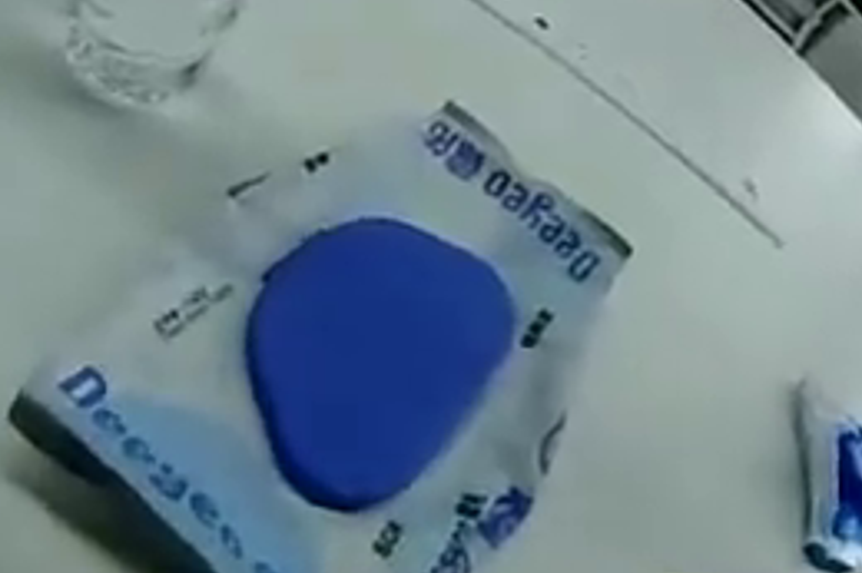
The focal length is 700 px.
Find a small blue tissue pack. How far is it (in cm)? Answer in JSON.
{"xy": [326, 402], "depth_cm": 19.1}
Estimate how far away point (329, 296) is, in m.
0.210
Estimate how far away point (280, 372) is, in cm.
18.8
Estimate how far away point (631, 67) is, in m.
0.469
